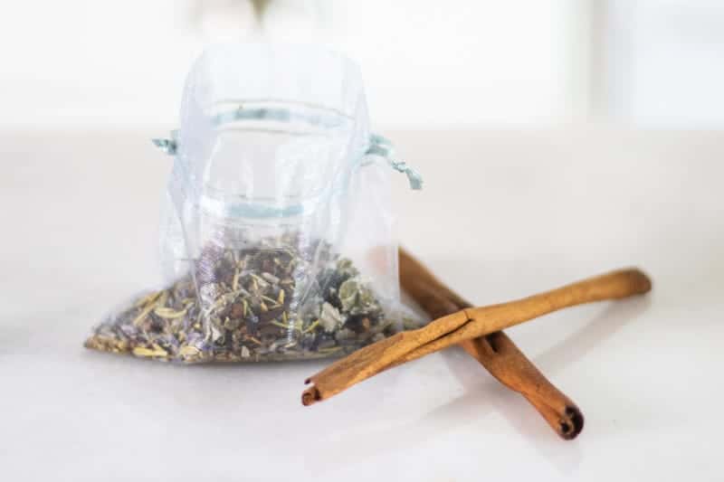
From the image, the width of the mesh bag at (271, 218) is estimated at 7.7 cm.
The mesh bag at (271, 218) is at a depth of 31.5 cm.
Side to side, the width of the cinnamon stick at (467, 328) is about 0.7 cm.
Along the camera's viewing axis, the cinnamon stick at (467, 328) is 31.4 cm out.
